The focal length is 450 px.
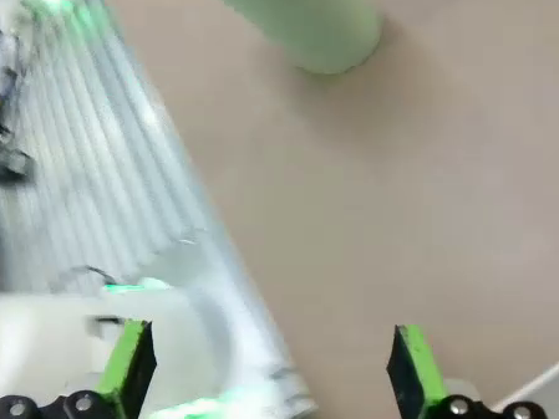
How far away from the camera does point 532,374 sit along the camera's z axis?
215 mm

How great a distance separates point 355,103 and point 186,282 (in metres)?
0.294

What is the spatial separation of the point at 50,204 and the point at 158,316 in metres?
0.380

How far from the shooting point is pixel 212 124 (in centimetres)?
34.9

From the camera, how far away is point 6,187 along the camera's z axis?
736 mm

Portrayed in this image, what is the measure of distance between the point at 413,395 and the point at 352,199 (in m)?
0.184

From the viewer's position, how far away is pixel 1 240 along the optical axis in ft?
2.334

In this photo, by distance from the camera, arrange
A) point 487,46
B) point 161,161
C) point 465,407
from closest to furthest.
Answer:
point 465,407 → point 487,46 → point 161,161

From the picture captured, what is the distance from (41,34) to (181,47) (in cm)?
59.7

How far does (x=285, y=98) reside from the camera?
322 millimetres

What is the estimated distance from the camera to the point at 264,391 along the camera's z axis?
0.424 metres

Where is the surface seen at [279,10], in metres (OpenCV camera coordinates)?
(0.001, -0.104, 0.220)

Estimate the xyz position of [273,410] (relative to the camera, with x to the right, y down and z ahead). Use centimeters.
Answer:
(-0.4, 20.0, 41.8)

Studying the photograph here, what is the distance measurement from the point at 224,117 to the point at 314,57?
0.096 m

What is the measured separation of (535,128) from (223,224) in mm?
222

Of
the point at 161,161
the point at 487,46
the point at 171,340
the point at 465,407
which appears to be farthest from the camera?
the point at 161,161

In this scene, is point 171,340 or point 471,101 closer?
point 471,101

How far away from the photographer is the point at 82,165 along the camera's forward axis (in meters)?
0.634

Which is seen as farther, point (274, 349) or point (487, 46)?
point (274, 349)

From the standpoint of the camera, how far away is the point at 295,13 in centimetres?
22.3

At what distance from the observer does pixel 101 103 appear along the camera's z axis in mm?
643

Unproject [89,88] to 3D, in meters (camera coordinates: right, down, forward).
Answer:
(-0.307, -0.195, 0.667)

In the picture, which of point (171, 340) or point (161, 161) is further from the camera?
point (161, 161)
